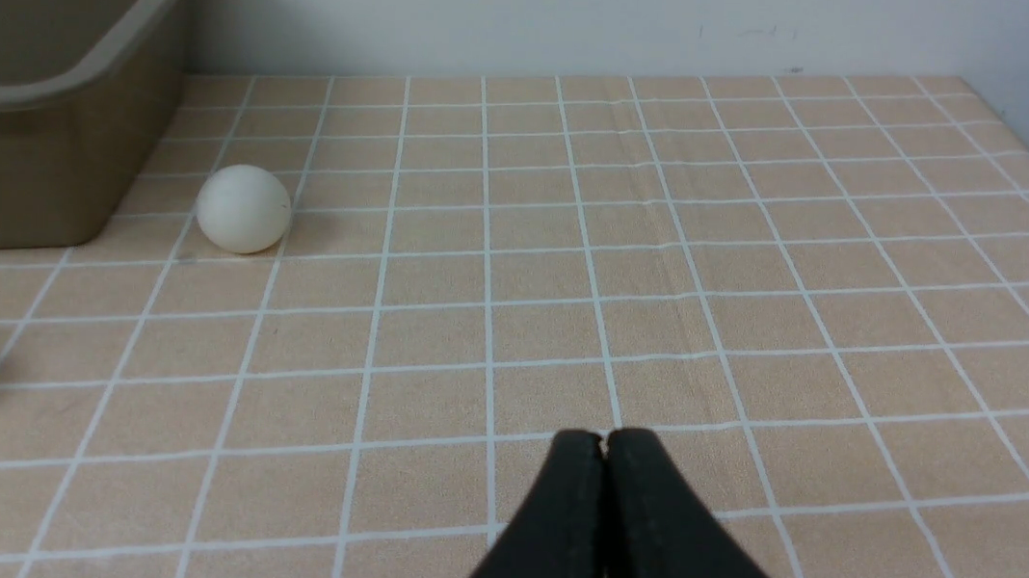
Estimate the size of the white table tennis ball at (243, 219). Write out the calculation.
Physical span ≈ 4.0 cm
Endpoints: (243, 165), (243, 253)
Span in the image = 253 − 165 = 88 px
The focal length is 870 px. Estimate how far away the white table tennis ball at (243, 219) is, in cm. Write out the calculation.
Distance = focal length × physical span ÷ span in the image = 870 × 4.0 ÷ 88 = 39.5 cm
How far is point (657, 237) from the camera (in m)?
0.427
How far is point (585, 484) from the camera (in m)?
0.097
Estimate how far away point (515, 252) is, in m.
0.416
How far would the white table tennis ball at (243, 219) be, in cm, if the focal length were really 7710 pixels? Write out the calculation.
Distance = focal length × physical span ÷ span in the image = 7710 × 4.0 ÷ 88 = 350.5 cm
